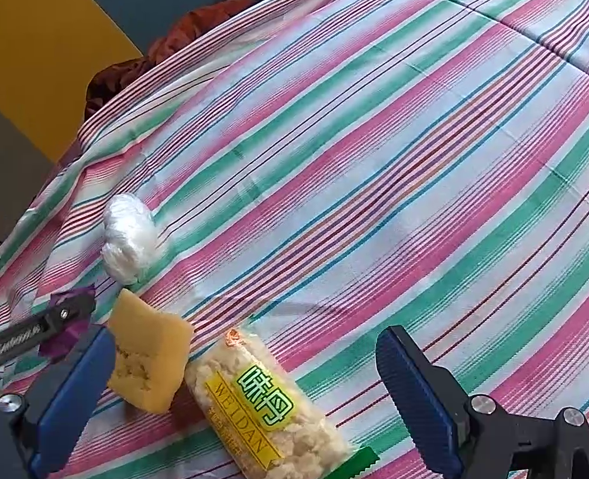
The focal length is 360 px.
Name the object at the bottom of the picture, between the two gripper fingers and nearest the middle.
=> It is a clear packet with a yellow and green label that appears to hold a pale, crumbly snack.
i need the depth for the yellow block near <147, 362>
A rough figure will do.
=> 18 cm
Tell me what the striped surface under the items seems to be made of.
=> It seems to be made of woven fabric.
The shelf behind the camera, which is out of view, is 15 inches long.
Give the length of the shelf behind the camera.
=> The shelf behind the camera is 15 inches long.
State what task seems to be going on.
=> Picking up small items from a cloth
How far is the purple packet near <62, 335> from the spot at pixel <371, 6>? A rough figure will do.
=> 40 cm
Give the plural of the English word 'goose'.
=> The plural of 'goose' is 'geese'.
